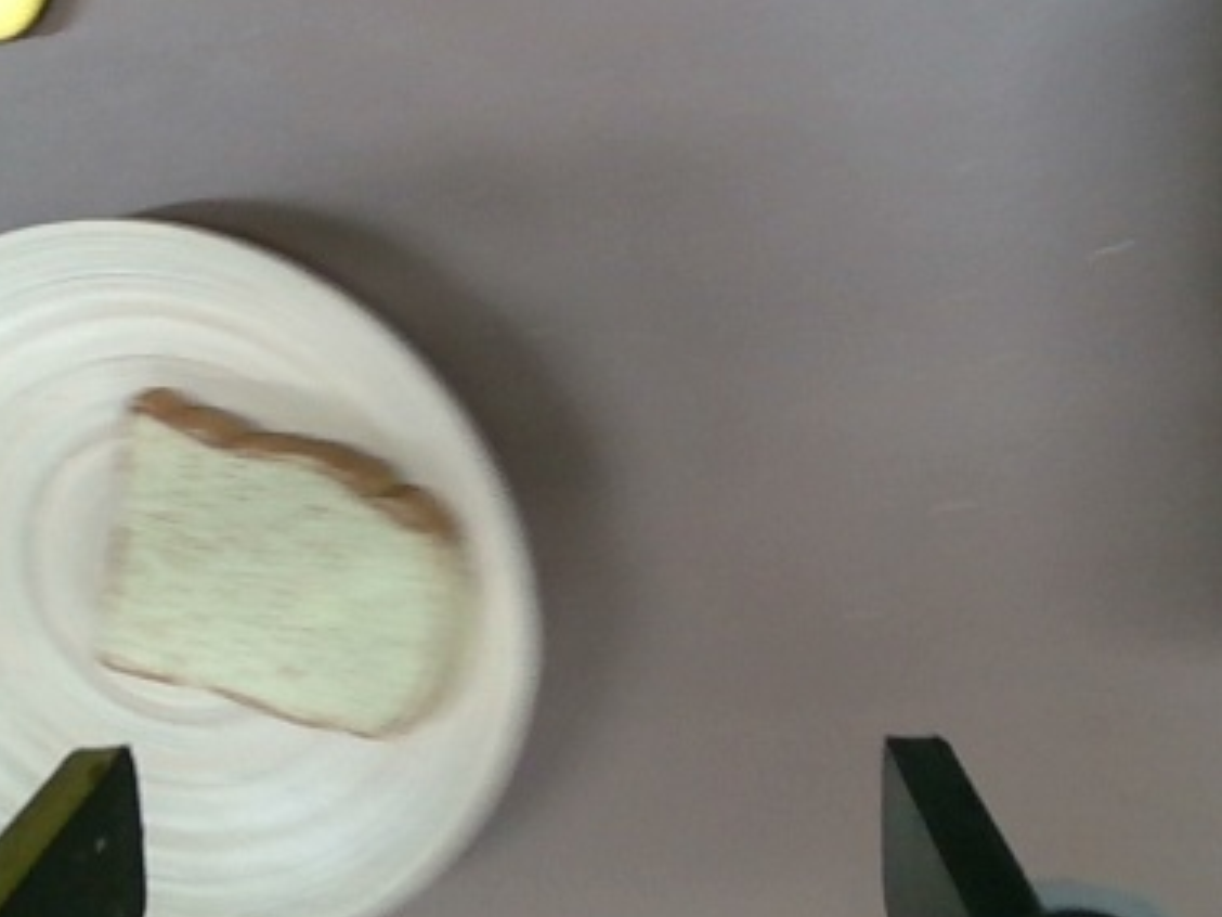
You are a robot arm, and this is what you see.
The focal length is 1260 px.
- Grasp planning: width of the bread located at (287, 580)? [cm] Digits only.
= 14.8
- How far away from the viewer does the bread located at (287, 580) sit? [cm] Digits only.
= 48.3
